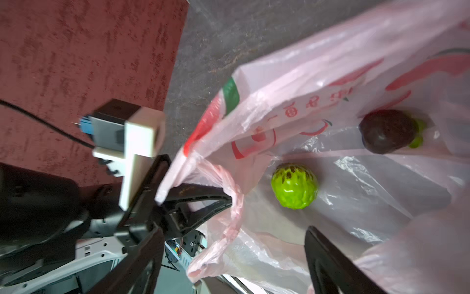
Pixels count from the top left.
Suppose the bumpy green fruit seen at (295, 189) and the dark brown fruit seen at (387, 131) switched positions. On which side of the bumpy green fruit seen at (295, 189) would the dark brown fruit seen at (387, 131) then be, left or right?
left

If this photo were flipped left to right, which half would the dark brown fruit seen at (387, 131) appear in, right or left?
left

